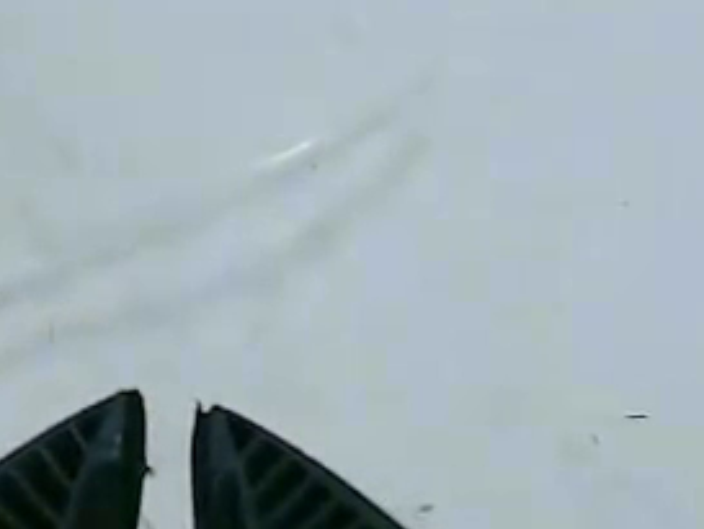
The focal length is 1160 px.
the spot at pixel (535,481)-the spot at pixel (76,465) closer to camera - the spot at pixel (76,465)
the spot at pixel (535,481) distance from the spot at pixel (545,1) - 114 mm
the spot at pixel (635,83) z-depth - 246 mm
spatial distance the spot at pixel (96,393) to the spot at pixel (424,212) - 71 mm
